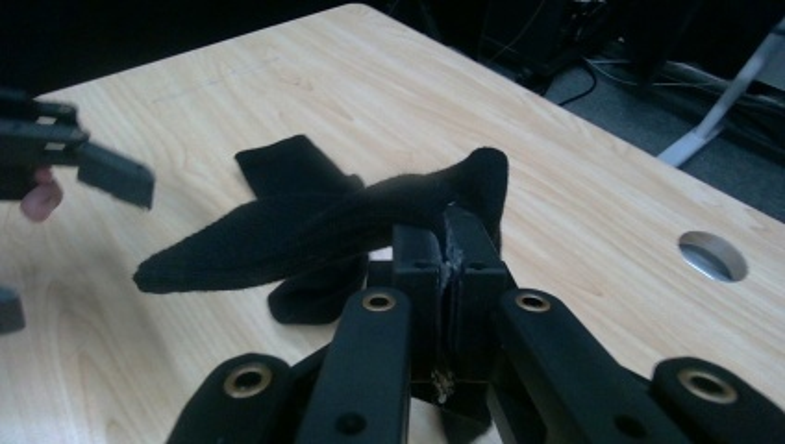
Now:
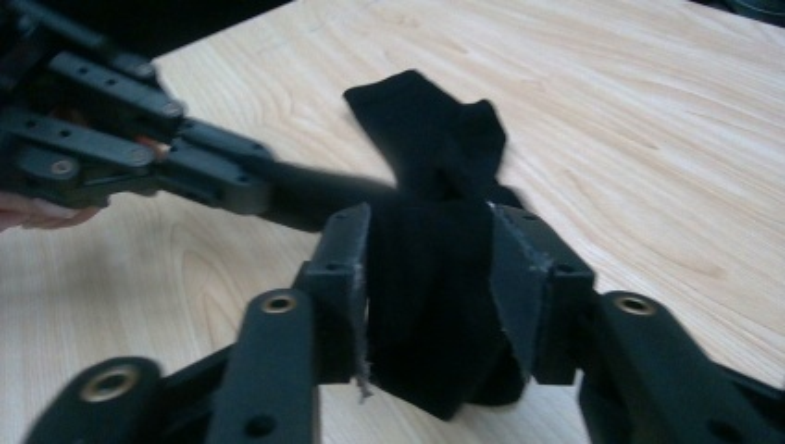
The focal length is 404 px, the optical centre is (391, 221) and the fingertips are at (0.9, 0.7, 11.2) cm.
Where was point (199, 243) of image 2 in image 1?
[77, 301]
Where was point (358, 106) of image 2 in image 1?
[248, 168]
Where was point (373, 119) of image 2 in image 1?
[261, 181]
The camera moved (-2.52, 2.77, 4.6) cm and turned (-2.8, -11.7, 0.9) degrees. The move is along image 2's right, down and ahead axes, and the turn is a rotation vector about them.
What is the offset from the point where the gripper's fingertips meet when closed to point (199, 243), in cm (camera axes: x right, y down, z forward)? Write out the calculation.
Same point in image 1: (77, 301)
Lens distortion: small
With the camera's turn undone = (77, 301) rotated by (2.8, 11.7, -0.9) degrees = (195, 276)
Disparity in y = 276 − 243 = 33 px
Pixels from centre = 276 − 221 = 55 px
Depth = (focal length × move down − pixels from centre × move ahead) ÷ disparity = (404 × 2.77 − 55 × 4.6) ÷ 33 = (1119.08 − 253) ÷ 33 = 866.08 ÷ 33 = 26.2 cm
Right of the camera = (x − centre x) × depth ÷ focal length = (199 − 391) × 26.2 ÷ 404 = -12.5 cm
Down from the camera = (y − centre y) × depth ÷ focal length = (243 − 221) × 26.2 ÷ 404 = 1.4 cm
Offset = (right, down, depth) − fingertips = (-12.5, 1.4, 26.2) − (0.9, 0.7, 11.2) = (-13.4, 0.7, 15.0) cm
Between the fingers? no
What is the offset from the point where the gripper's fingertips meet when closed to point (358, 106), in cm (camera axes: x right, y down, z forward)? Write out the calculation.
Same point in image 1: (248, 168)
Lens distortion: small
With the camera's turn undone = (248, 168) rotated by (2.8, 11.7, -0.9) degrees = (334, 152)
Disparity in y = 152 − 106 = 46 px
Pixels from centre = 152 − 221 = -69 px
Depth = (focal length × move down − pixels from centre × move ahead) ÷ disparity = (404 × 2.77 − (-69) × 4.6) ÷ 46 = (1119.08 − (-317.4)) ÷ 46 = 1436.48 ÷ 46 = 31.2 cm
Right of the camera = (x − centre x) × depth ÷ focal length = (358 − 391) × 31.2 ÷ 404 = -2.5 cm
Down from the camera = (y − centre y) × depth ÷ focal length = (106 − 221) × 31.2 ÷ 404 = -8.9 cm
Offset = (right, down, depth) − fingertips = (-2.5, -8.9, 31.2) − (0.9, 0.7, 11.2) = (-3.4, -9.6, 20.0) cm
Between the fingers? no
